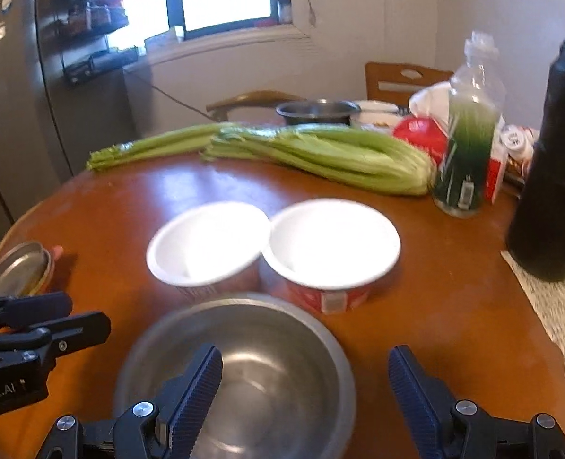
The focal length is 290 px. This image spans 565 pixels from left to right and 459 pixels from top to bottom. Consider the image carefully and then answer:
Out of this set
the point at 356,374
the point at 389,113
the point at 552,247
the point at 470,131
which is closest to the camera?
the point at 356,374

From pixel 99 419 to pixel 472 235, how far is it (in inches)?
16.49

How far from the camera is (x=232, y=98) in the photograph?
4.178ft

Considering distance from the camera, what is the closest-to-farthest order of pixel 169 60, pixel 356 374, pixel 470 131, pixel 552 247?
pixel 356 374 → pixel 552 247 → pixel 470 131 → pixel 169 60

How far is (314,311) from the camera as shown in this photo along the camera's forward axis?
0.757ft

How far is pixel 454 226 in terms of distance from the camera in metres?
0.31

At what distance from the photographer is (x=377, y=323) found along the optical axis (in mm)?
215

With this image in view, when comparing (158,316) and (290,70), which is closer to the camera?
(158,316)

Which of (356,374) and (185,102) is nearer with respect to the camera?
(356,374)

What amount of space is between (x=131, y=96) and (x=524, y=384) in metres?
1.71

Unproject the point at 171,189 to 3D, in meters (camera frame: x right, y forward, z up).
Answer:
(-0.182, 0.452, 0.069)

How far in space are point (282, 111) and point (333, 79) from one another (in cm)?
86.9

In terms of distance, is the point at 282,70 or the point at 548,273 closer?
the point at 548,273

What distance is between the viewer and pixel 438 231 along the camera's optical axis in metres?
0.30

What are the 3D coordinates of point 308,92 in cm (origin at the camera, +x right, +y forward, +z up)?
(11.3, 129.6, 66.6)

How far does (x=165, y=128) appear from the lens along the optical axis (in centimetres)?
139.7

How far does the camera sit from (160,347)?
17.6 cm

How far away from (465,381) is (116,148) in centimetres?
76.4

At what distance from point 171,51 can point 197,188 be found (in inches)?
45.83

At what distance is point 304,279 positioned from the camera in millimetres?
191

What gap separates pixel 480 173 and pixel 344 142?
192 mm

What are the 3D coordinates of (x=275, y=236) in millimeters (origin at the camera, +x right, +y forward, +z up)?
(-6, 239, -6)

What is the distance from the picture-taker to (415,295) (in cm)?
23.2
